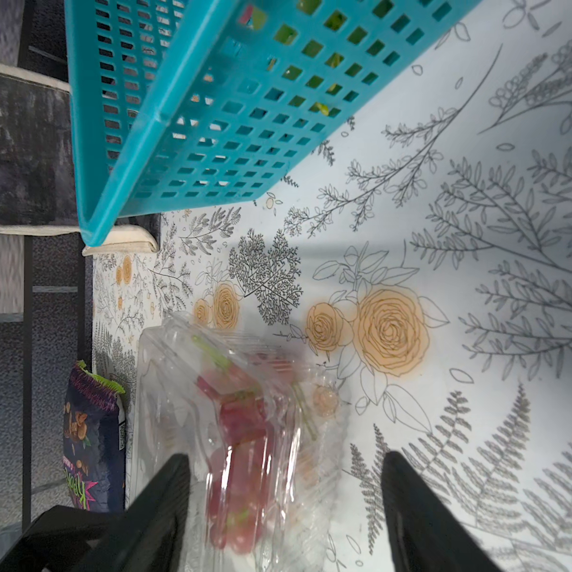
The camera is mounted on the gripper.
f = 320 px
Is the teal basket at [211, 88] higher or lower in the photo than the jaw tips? Higher.
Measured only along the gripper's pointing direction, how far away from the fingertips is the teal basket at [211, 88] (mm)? ~67mm.
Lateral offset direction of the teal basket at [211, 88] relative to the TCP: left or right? Left.
